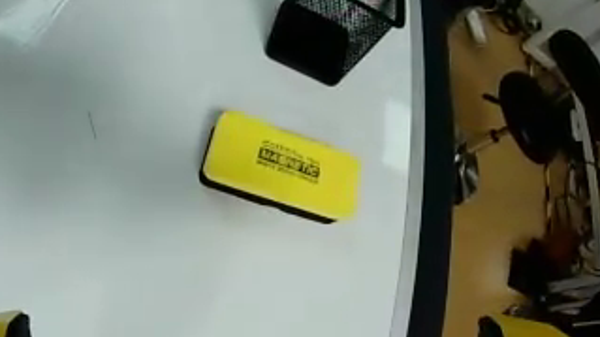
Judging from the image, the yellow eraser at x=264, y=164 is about 11.0 centimetres long.
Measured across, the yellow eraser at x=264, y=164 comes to 5.3 centimetres.
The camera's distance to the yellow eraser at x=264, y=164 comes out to 26.7 centimetres.
